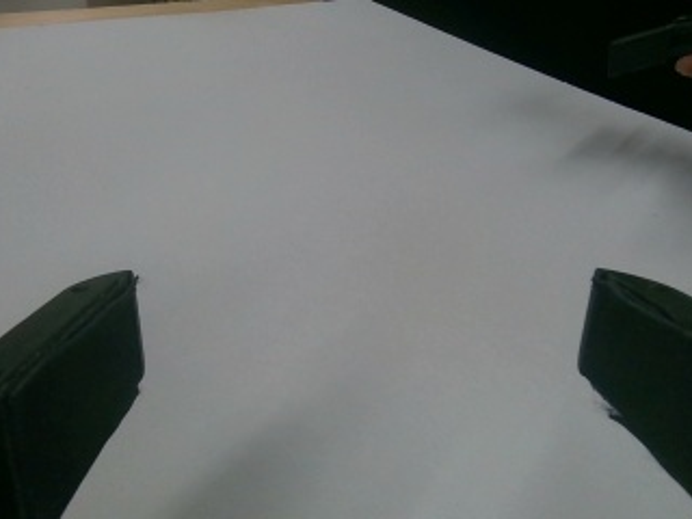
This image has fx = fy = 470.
> Estimate depth: the spot at pixel (667,206). I need it in cm. Number only.
32.9
> Which is the more faraway one, the spot at pixel (418,139) or the spot at pixel (178,245)?
spot at pixel (418,139)
> From the camera, how far is the spot at pixel (303,251) (cm)? Number only.
21.5
> Does the spot at pixel (675,457) appear deeper in the image than the spot at pixel (234,362)? (yes/no)
no
> Depth of the spot at pixel (673,277) from the viewer (cm)? Number only.
26.6
